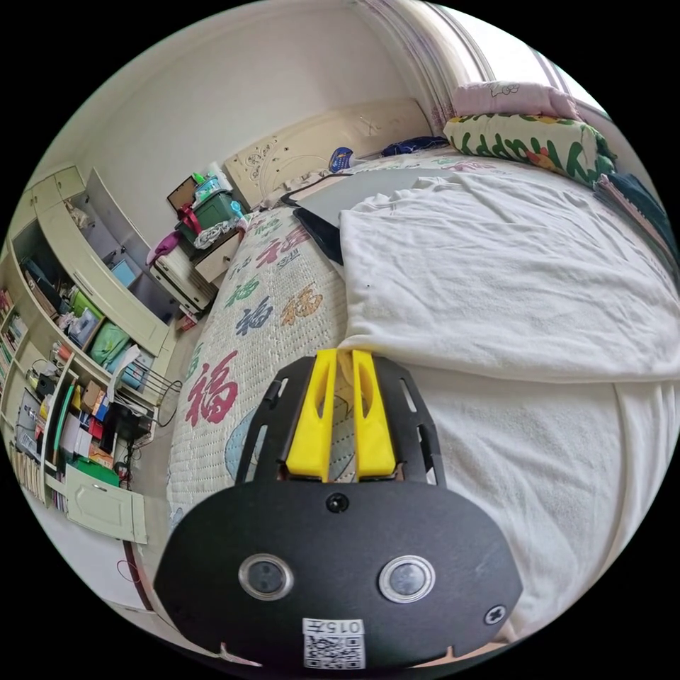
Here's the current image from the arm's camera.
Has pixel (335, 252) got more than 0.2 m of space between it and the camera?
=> yes
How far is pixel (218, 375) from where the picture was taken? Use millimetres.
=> 339 mm
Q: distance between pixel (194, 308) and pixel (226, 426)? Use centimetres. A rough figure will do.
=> 263 cm
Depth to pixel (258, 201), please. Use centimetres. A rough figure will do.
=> 187 cm
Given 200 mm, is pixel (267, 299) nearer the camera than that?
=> no
